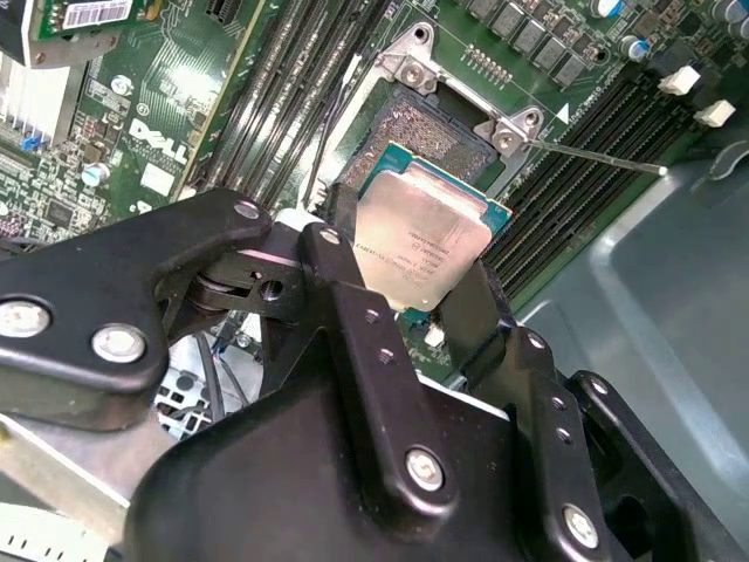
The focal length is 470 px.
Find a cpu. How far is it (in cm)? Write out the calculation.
Pixel: (431, 230)
Edges: (357, 201), (468, 268)
Span in the image = √((468 − 357)² + (268 − 201)²) = 130 px
True span ≈ 4.3 cm
Distance = focal length × true span ÷ span in the image = 470 × 4.3 ÷ 130 = 15.5 cm
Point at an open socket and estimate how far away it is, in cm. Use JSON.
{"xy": [424, 127], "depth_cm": 18.9}
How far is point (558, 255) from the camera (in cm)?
22.3
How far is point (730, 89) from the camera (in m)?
0.179
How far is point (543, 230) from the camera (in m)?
0.212
